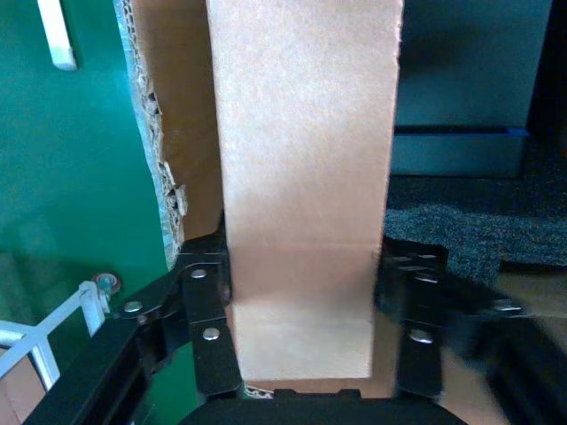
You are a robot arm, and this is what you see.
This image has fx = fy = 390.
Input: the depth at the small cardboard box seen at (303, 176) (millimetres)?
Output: about 124 millimetres
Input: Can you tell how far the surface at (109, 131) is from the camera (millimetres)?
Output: about 1318 millimetres
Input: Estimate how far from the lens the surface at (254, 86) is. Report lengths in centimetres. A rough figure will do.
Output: about 11 centimetres
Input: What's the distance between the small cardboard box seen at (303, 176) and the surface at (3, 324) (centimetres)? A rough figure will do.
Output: about 139 centimetres
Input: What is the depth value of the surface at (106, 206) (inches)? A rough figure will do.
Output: about 59 inches
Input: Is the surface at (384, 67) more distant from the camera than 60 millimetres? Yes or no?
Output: yes
